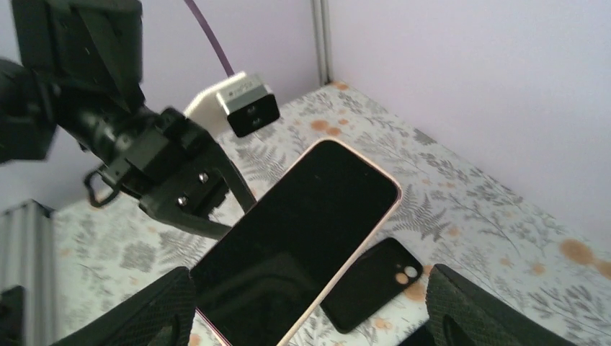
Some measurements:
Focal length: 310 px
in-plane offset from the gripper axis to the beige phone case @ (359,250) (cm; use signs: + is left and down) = (-2.9, 5.5)
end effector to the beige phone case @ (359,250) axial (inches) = 3.4
